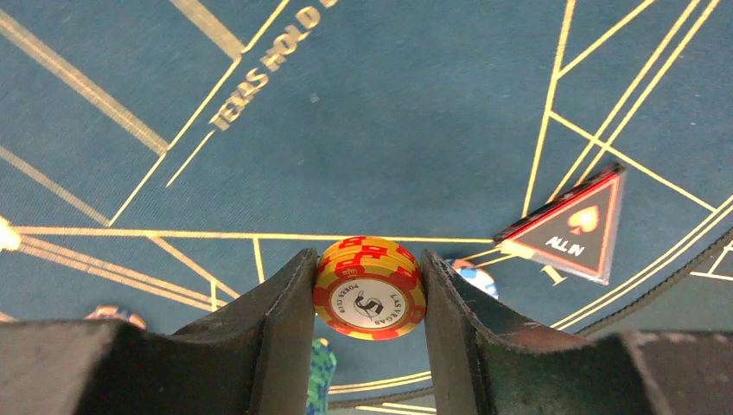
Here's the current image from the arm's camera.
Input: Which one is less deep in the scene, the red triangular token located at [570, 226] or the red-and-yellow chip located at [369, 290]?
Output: The red-and-yellow chip
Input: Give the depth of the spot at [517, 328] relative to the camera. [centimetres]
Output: 7.4 centimetres
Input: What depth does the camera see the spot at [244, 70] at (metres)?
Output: 0.166 metres
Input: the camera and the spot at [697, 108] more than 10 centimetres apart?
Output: Yep
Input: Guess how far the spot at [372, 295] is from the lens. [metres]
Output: 0.129 metres
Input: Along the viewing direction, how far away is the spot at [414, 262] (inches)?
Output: 5.3 inches
